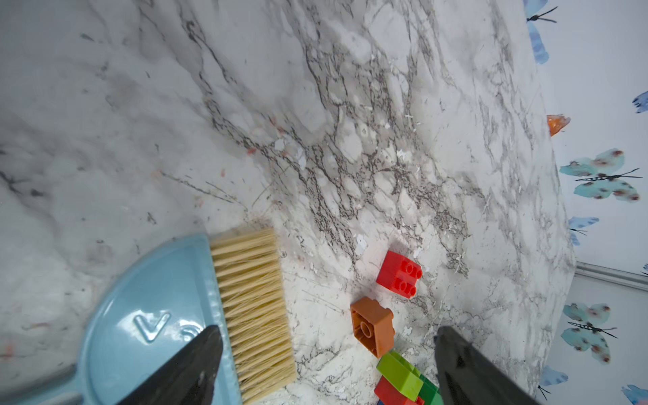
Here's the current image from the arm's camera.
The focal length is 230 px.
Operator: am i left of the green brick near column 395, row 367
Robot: Yep.
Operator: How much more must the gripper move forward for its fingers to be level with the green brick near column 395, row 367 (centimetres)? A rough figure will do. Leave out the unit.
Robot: 7
